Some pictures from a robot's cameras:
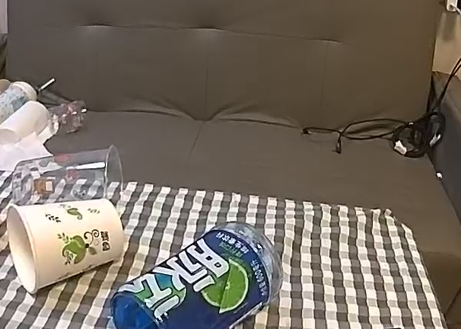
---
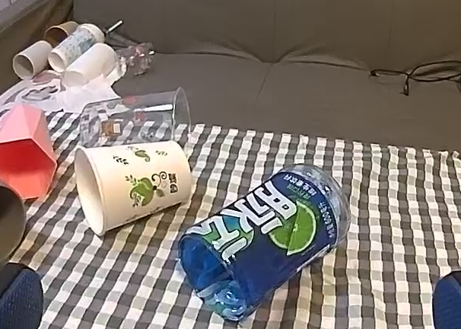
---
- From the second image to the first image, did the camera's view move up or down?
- up
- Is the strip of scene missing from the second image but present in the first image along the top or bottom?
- top
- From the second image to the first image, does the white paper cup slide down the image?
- yes
